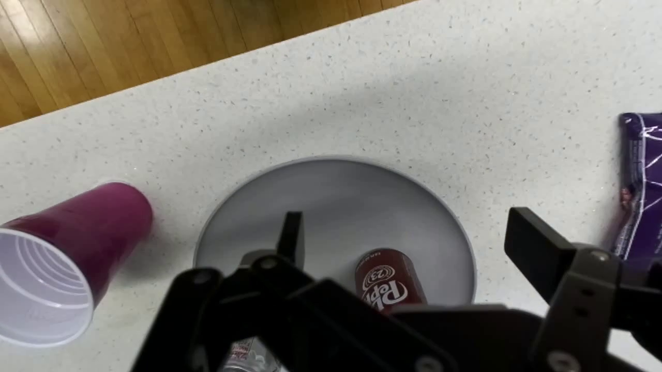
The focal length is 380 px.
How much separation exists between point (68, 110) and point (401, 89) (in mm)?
277

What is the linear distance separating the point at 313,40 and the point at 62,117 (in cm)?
22.2

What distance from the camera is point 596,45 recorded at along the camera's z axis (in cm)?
28.6

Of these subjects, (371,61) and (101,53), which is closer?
(371,61)

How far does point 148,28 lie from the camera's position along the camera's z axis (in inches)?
44.03

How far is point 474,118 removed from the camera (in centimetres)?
30.9

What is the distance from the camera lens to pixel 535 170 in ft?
1.062

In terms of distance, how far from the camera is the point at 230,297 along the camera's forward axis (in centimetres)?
10.5

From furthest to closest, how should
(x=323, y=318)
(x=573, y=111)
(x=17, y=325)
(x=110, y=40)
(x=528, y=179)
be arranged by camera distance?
(x=110, y=40)
(x=528, y=179)
(x=573, y=111)
(x=17, y=325)
(x=323, y=318)

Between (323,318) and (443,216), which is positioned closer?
(323,318)

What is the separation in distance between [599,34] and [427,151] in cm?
15.1

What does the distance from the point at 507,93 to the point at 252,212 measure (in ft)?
0.775

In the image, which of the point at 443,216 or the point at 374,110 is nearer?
the point at 374,110

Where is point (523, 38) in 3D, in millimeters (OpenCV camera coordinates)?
(143, -108, 286)

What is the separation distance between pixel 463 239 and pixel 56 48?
4.403ft

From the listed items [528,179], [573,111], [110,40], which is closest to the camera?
[573,111]

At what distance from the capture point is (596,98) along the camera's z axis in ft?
0.985

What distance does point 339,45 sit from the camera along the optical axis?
0.291 meters

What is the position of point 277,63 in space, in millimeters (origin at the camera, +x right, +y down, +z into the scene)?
(-45, -93, 298)

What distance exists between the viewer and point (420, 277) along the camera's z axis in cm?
36.2

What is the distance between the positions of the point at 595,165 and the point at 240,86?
0.996 ft

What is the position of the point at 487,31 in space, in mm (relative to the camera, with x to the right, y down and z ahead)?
(115, -113, 285)

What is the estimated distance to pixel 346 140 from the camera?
1.047 feet
